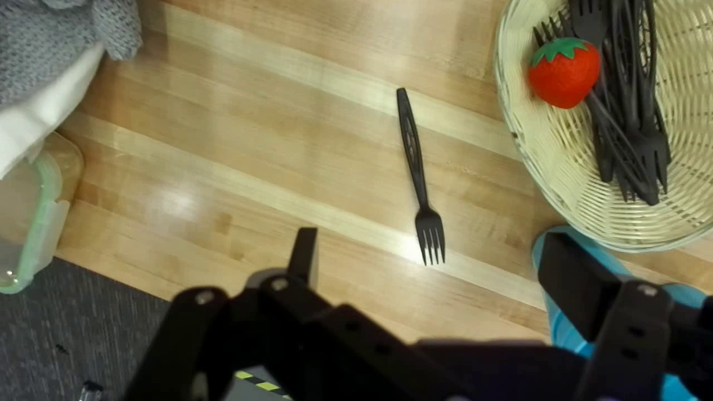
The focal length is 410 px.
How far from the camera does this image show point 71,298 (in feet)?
6.72

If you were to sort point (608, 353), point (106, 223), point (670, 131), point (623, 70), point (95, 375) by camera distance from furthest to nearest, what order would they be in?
point (95, 375) > point (106, 223) > point (670, 131) > point (623, 70) > point (608, 353)

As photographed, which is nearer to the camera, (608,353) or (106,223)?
(608,353)

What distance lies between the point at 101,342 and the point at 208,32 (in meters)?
2.31

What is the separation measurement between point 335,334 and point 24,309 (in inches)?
108.44

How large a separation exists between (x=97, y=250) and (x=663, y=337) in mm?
556

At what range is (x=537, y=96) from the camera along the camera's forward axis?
12.76 inches

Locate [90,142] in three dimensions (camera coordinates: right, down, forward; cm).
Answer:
(-28.6, -6.2, 43.9)

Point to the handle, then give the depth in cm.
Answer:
[413, 147], 36.7 cm

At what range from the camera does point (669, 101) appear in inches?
12.66

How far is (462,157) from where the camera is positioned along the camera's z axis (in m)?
0.37

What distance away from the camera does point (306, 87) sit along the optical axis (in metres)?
0.37

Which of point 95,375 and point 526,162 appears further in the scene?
point 95,375

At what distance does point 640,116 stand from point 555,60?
9.3 centimetres

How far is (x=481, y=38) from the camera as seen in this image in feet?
1.08

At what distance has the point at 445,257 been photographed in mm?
407

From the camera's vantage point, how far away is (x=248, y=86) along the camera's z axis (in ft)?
1.25

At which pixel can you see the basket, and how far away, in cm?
(687, 138), 32.2 cm

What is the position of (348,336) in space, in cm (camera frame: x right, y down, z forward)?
(-0.2, 2.9, 8.6)
